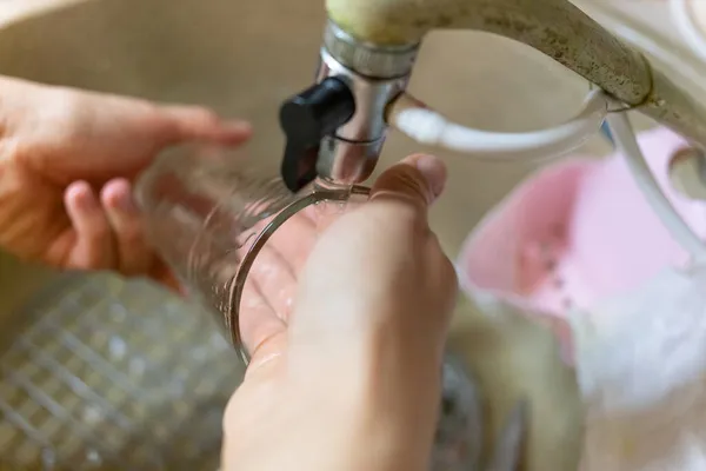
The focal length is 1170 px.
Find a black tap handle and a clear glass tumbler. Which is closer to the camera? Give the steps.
Black tap handle: at (312, 127), depth ~ 43.7 cm
Clear glass tumbler: at (233, 229), depth ~ 62.9 cm
Compare the depths: 43.7 < 62.9
Closer to the camera: black tap handle
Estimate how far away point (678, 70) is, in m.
0.687
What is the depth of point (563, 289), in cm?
84.0
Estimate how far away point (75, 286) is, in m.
0.883
